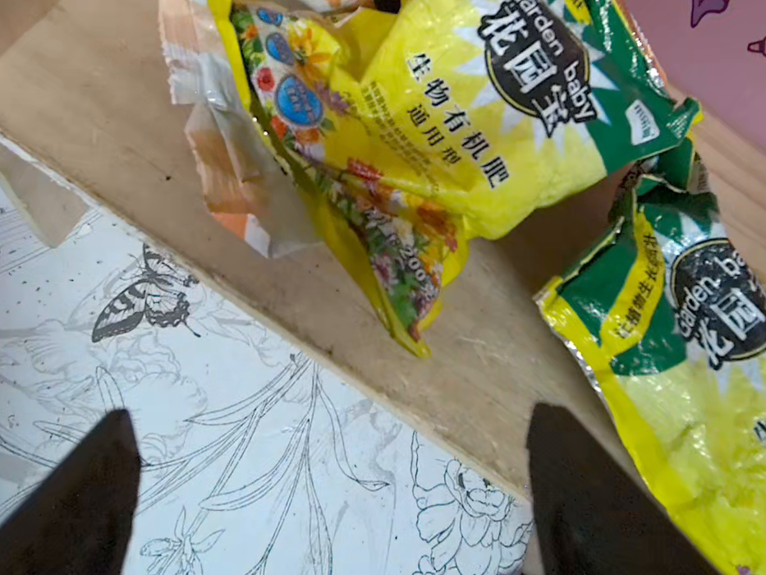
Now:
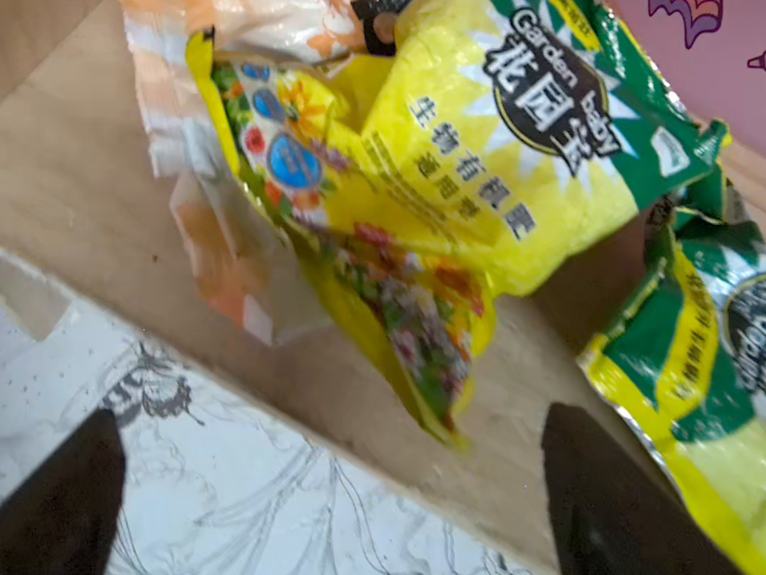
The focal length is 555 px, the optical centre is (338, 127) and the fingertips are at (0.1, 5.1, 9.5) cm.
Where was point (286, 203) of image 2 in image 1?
[289, 137]
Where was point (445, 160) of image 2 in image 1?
[435, 112]
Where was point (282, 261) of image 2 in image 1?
[282, 188]
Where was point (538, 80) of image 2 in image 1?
[527, 46]
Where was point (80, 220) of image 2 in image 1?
[102, 137]
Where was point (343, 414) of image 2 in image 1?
[326, 326]
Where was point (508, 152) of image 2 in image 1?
[492, 109]
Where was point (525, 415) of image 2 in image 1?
[487, 343]
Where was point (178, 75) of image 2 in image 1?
[198, 13]
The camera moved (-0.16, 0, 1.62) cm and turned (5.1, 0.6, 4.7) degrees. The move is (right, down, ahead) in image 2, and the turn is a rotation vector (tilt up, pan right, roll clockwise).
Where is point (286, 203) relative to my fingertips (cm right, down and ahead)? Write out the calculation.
In image 1: (289, 137)
Lens distortion: small, but non-square pixels can throw off triangulation
Estimated depth ~ 12.5 cm
Right of the camera = (x - centre x) * depth / focal length = (286 - 338) * 12.5 / 555 = -1.2 cm
Down from the camera = (y - centre y) * depth / focal length = (203 - 127) * 12.5 / 555 = 1.7 cm
Offset = (right, down, depth) - fingertips = (-1.2, 1.7, 12.5) - (0.1, 5.1, 9.5) = (-1.3, -3.4, 3.0) cm
Between the fingers? no
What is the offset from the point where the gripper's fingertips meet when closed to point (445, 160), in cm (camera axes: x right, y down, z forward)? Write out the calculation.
In image 1: (435, 112)
Lens distortion: small
Corrected for the turn = (435, 112) rotated by (-5.1, -0.6, -4.7) degrees = (430, 154)
Disparity in x = 430 - 445 = -15 px
Pixels from centre = 430 - 338 = 92 px
Depth = (focal length * move right - pixels from centre * move ahead) / disparity = (555 * (-0.16) - 92 * 1.62) / (-15) = (-88.8 - 149.04) / (-15) = -237.84 / (-15) = 15.9 cm
Right of the camera = (x - centre x) * depth / focal length = (445 - 338) * 15.9 / 555 = 3.1 cm
Down from the camera = (y - centre y) * depth / focal length = (160 - 127) * 15.9 / 555 = 0.9 cm
Offset = (right, down, depth) - fingertips = (3.1, 0.9, 15.9) - (0.1, 5.1, 9.5) = (3.0, -4.2, 6.4) cm
Between the fingers? no
